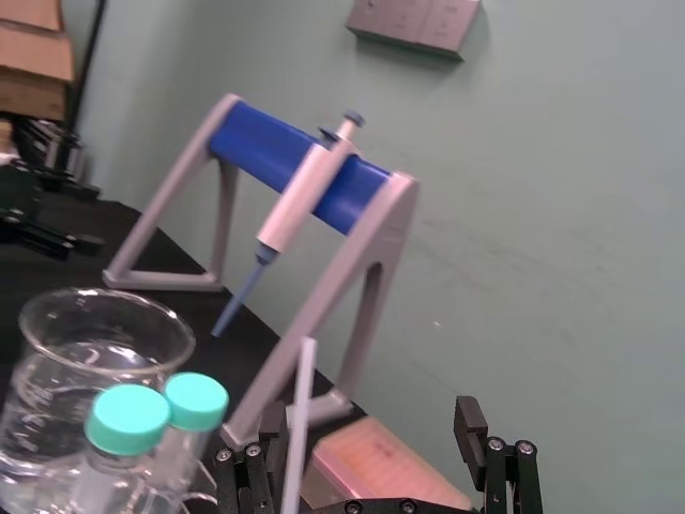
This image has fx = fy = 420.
est. distance the rod near (301, 428) to pixel (299, 333):
6.2 in
camera-to-rod near (301, 428) distance:
8.0 in
camera-to-pixel (72, 112) distance:
42.2 in
pixel (437, 101) compared to pixel (299, 333), nearer:
pixel (299, 333)
pixel (581, 130) camera distance:
24.6 in
pixel (139, 178) ↔ pixel (581, 130) distance:
48.2 in
depth reading for pixel (285, 201):
14.8 in
greater camera distance (pixel (475, 117), pixel (139, 178)):
pixel (139, 178)
